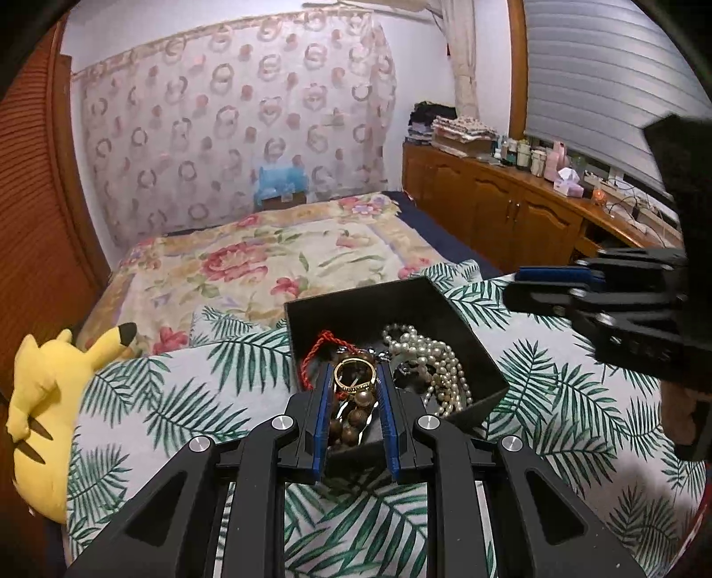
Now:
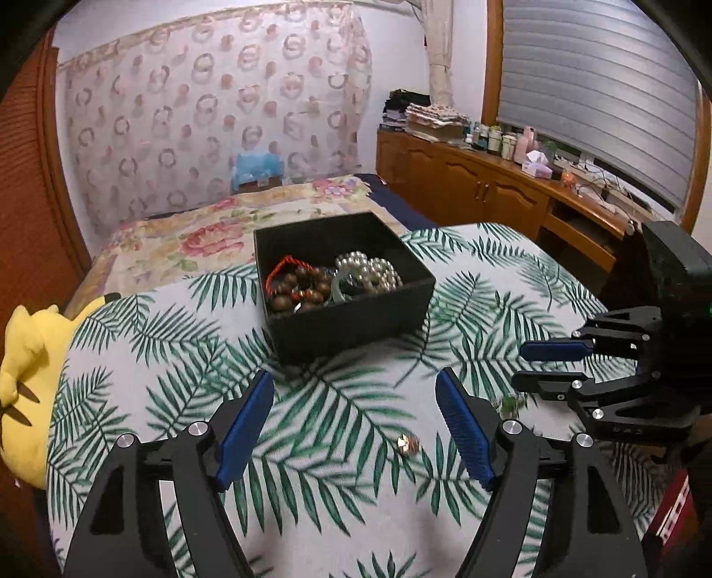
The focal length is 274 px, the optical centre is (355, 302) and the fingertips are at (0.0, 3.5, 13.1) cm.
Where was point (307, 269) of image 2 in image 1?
[350, 350]
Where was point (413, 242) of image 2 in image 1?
[465, 300]
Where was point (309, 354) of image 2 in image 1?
[358, 466]
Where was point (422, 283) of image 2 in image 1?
[491, 397]
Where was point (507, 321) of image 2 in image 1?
[565, 403]
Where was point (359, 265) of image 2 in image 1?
[415, 352]
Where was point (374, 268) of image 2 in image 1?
[433, 356]
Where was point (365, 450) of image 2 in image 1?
[417, 566]
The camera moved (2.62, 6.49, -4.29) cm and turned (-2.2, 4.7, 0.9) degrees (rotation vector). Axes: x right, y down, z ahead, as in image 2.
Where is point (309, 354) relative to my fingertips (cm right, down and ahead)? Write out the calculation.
Same point in image 1: (358, 466)
Lens distortion: too large to triangulate
Estimated depth ≈ 20.6 cm
Right of the camera = (x - centre x) × depth / focal length = (309 - 355) × 20.6 / 274 = -3.5 cm
Down from the camera = (y - centre y) × depth / focal length = (354 - 302) × 20.6 / 274 = 3.9 cm
Offset = (right, down, depth) - fingertips = (-3.5, 3.9, 20.6) - (0.0, 3.5, 13.1) = (-3.5, 0.4, 7.5) cm
Would closing now pinch that exact spot? no
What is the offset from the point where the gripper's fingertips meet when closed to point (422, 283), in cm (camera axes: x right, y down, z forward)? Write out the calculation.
Same point in image 1: (491, 397)
Lens distortion: too large to triangulate
Estimated depth ≈ 19.9 cm
Right of the camera = (x - centre x) × depth / focal length = (422 - 355) × 19.9 / 274 = 4.9 cm
Down from the camera = (y - centre y) × depth / focal length = (283 - 302) × 19.9 / 274 = -1.4 cm
Offset = (right, down, depth) - fingertips = (4.9, -1.4, 19.9) - (0.0, 3.5, 13.1) = (4.9, -4.9, 6.8) cm
Would closing now pinch that exact spot? no
